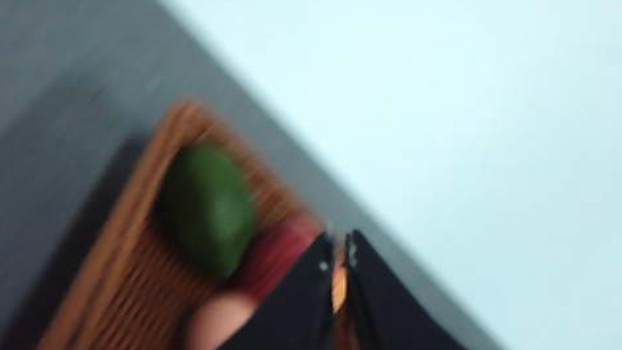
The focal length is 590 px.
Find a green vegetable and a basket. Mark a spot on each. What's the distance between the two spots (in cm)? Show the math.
Green vegetable: pixel (204, 195), depth ≈ 36.7 cm
Basket: pixel (132, 294), depth ≈ 32.4 cm
Difference across the image ≈ 5.4 cm
Depth difference = 36.7 − 32.4 = 4.3 cm
Total distance = √(difference across the image² + depth difference²) = √(5.4² + 4.3²) = 6.9 cm
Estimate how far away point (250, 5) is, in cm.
69.3
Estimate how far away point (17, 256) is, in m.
0.293
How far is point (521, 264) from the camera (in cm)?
78.7
